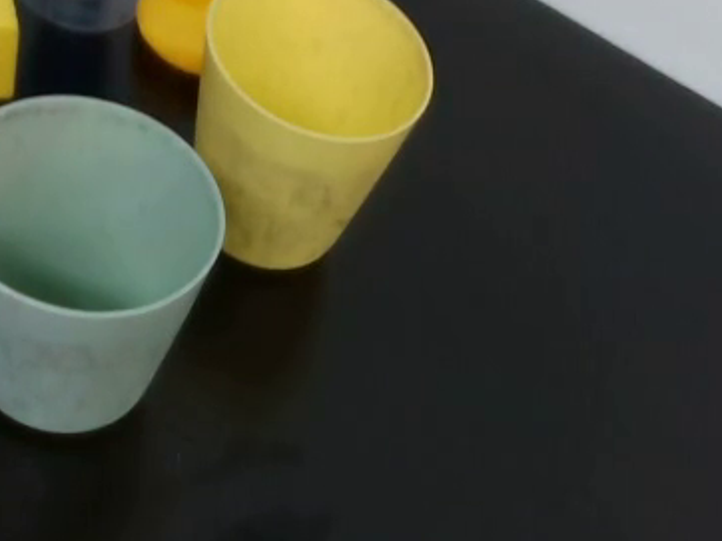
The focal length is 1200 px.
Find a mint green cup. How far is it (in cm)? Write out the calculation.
Pixel: (80, 210)
Opposite edges: (59, 96), (119, 418)
Size in the image = sqrt((119 - 59)^2 + (418 - 96)^2) = 328 px
Physical size: about 10.9 cm
Distance from the camera = focal length * physical size / size in the image = 1200 * 10.9 / 328 = 39.9 cm
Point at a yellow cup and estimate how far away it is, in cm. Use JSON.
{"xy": [320, 70], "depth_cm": 49.7}
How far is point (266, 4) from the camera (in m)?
0.475
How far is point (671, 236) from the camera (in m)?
0.583
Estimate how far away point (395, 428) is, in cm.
47.2
